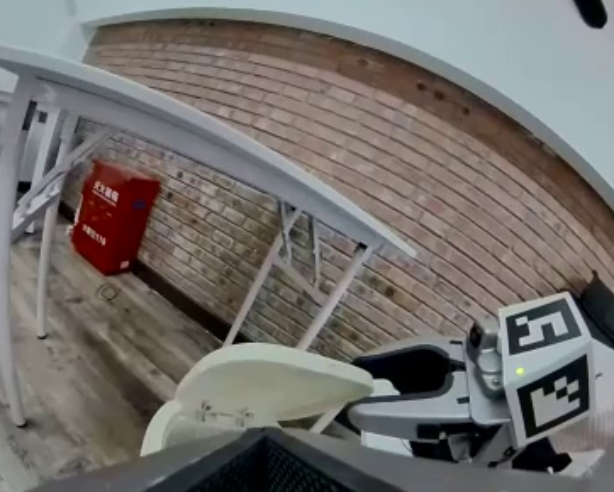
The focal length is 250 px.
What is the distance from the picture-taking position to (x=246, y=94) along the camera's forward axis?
3.587 feet

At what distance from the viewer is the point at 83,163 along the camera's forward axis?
132.9 cm

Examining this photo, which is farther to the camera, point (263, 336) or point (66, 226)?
point (66, 226)

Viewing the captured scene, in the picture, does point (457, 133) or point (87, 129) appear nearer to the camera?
point (457, 133)

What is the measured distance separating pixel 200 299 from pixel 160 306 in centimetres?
21.2

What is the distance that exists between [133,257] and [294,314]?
3.075ft

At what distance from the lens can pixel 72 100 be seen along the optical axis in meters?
0.227

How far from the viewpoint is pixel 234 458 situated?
68 millimetres

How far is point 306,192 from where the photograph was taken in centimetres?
45.6

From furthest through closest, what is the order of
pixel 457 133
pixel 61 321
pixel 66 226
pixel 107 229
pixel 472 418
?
pixel 66 226 > pixel 107 229 > pixel 457 133 > pixel 61 321 > pixel 472 418

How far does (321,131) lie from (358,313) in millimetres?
737

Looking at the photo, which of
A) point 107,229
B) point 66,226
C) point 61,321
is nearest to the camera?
point 61,321

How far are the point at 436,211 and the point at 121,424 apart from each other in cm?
124.9

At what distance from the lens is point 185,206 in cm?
115.4

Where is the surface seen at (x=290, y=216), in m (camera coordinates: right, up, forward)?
(-0.057, 0.109, 0.937)

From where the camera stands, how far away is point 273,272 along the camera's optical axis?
3.512ft

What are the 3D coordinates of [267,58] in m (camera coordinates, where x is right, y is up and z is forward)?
(-0.147, 0.869, 1.074)

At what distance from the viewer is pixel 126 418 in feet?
1.616

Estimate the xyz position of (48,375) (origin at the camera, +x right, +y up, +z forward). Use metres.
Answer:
(-0.736, -0.347, 0.438)

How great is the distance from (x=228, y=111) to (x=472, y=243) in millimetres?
1151

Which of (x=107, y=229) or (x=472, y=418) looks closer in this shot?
(x=472, y=418)

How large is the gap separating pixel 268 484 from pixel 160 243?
1338mm

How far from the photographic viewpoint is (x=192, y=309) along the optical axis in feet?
3.730
